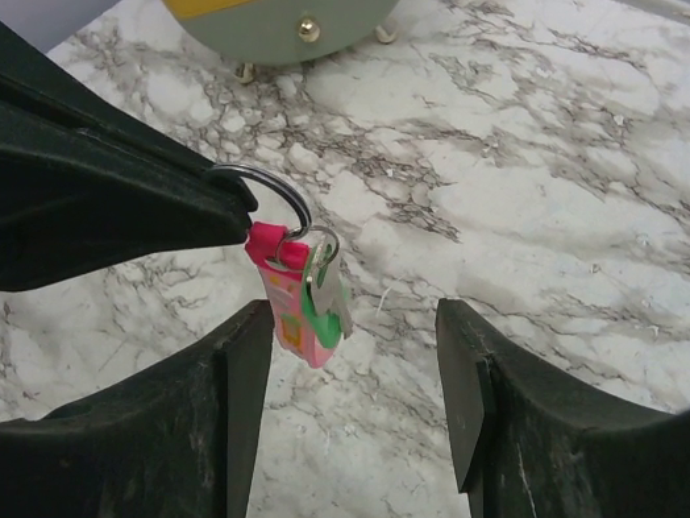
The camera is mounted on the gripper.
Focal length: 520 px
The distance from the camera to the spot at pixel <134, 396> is 8 centimeters.
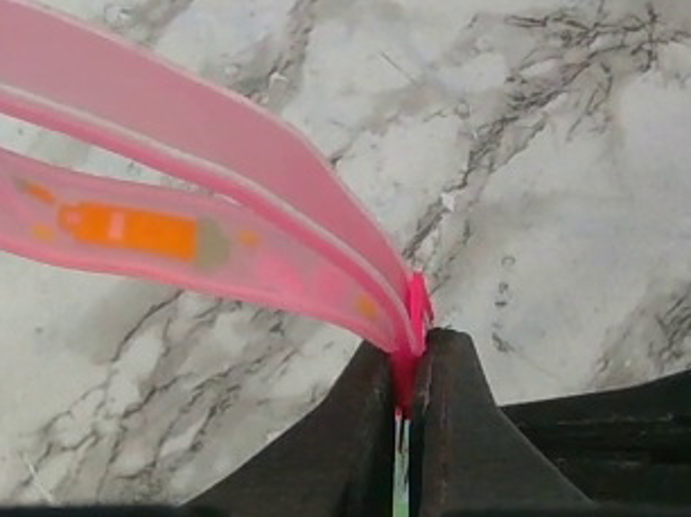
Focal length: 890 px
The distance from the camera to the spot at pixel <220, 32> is 39 centimeters.
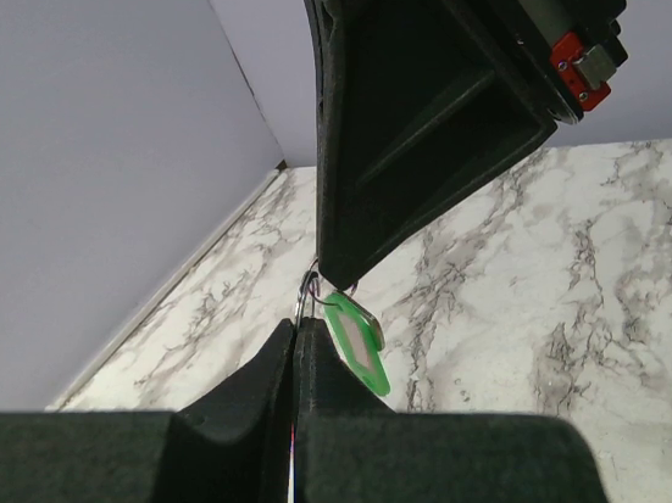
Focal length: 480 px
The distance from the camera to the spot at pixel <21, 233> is 54 centimeters.
